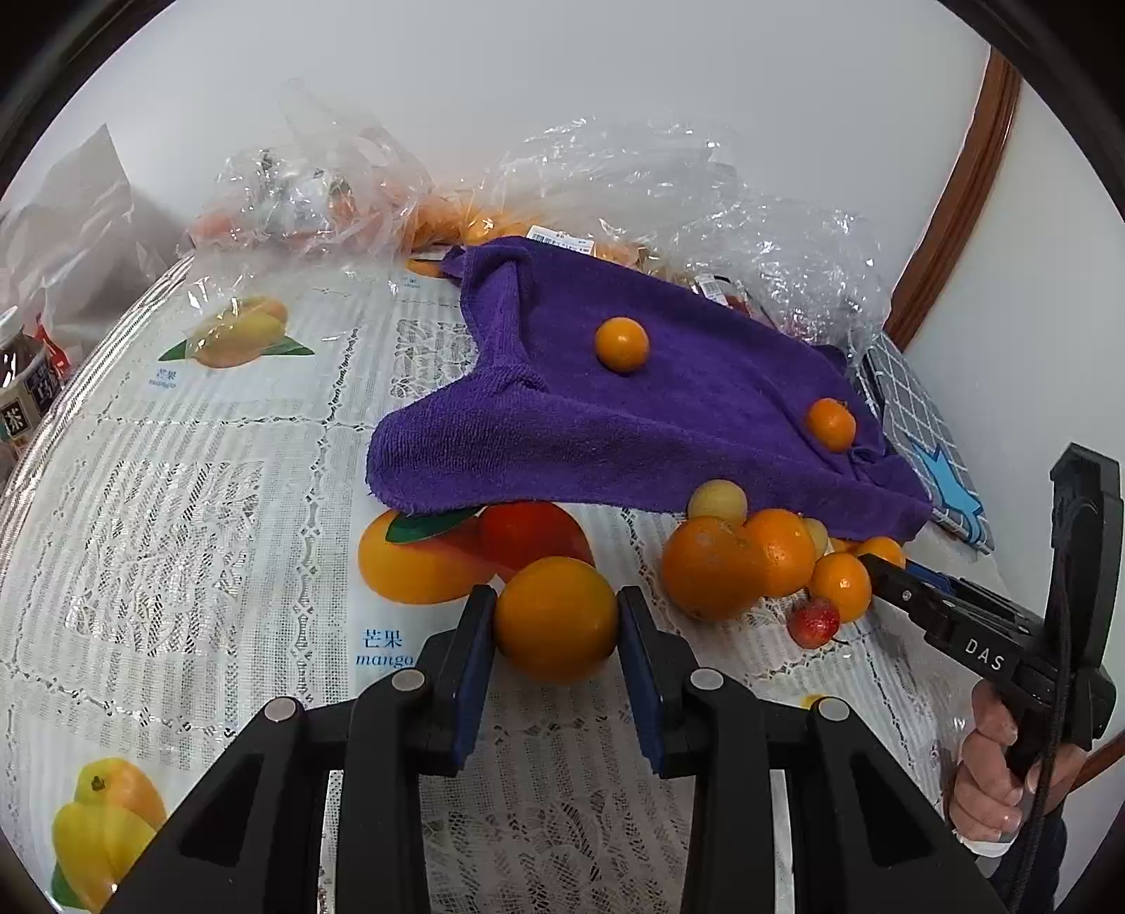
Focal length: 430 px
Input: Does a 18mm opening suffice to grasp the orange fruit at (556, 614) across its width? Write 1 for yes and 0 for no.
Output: 0
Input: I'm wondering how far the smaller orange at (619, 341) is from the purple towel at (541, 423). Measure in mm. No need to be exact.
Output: roughly 110mm
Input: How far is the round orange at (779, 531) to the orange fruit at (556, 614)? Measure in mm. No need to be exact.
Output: roughly 112mm
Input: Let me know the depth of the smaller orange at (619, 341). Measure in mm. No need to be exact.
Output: roughly 230mm
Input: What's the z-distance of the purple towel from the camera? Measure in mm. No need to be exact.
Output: roughly 147mm
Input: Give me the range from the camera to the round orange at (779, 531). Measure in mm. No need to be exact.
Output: roughly 163mm
